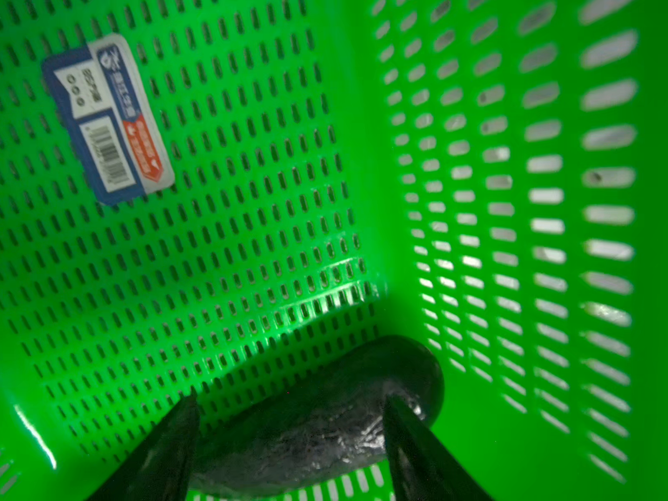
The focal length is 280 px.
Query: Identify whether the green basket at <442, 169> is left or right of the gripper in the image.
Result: right
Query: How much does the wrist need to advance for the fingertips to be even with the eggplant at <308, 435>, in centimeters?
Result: 1.6 cm
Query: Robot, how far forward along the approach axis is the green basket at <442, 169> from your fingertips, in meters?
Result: 0.047 m
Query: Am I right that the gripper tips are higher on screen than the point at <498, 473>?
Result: yes
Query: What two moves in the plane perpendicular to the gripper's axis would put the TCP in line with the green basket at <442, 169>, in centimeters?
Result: 5.6 cm right, 6.6 cm up
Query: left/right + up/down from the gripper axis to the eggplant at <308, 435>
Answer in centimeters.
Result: 0.5 cm right, 3.9 cm down
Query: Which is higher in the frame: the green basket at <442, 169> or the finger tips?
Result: the green basket at <442, 169>
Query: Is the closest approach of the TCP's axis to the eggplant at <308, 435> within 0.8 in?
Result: no
